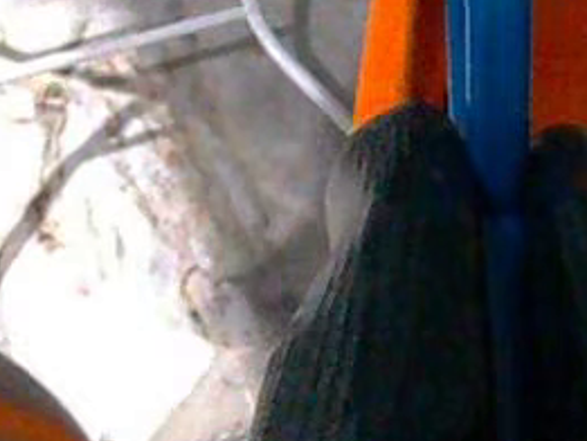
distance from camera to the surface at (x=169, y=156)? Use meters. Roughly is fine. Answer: 1.17
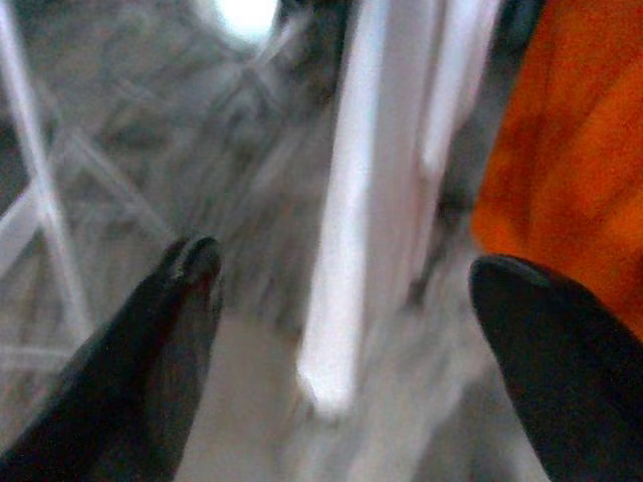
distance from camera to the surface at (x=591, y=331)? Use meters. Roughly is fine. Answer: 0.07
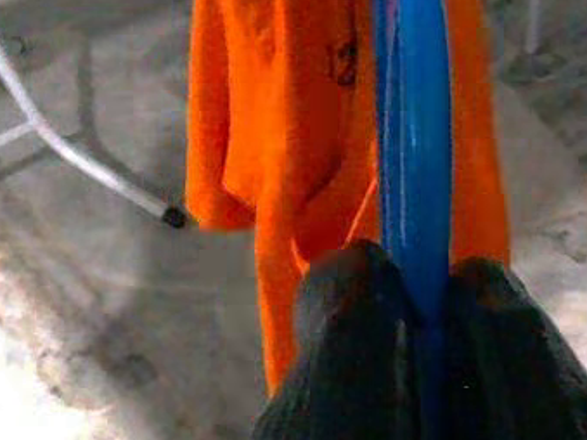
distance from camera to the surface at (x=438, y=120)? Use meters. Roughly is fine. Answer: 0.08
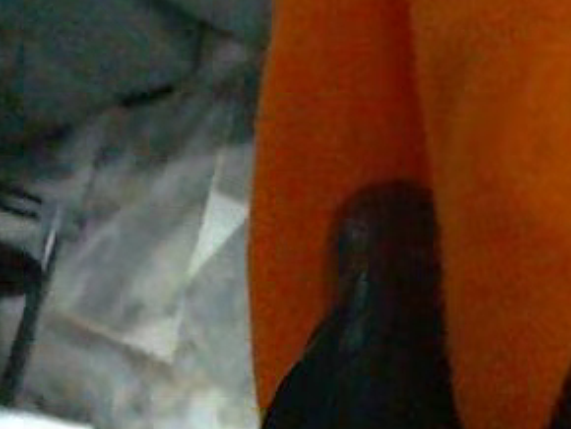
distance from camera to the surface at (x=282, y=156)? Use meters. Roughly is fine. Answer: 0.10
